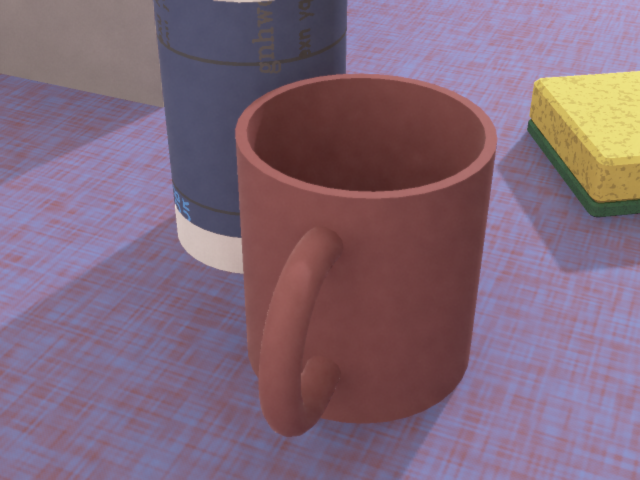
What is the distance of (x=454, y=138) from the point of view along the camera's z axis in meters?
0.265

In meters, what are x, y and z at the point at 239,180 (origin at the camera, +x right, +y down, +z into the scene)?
(-0.021, -0.016, 0.243)

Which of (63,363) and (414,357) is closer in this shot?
(414,357)

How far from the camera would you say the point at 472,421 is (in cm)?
25.9

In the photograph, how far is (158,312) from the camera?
29.9cm

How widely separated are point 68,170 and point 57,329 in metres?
0.101

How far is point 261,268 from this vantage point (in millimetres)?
245

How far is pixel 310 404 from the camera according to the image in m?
0.229

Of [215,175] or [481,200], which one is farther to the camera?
[215,175]

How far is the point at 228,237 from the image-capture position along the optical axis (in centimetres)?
30.8

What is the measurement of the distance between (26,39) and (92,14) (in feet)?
0.145

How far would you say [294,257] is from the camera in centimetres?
21.1

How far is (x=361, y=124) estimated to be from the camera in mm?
278

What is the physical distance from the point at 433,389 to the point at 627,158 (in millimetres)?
130

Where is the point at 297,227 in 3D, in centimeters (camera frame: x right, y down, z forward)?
(-0.6, -0.3, 22.6)

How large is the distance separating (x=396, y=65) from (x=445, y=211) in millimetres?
247

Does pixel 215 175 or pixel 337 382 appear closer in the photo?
pixel 337 382
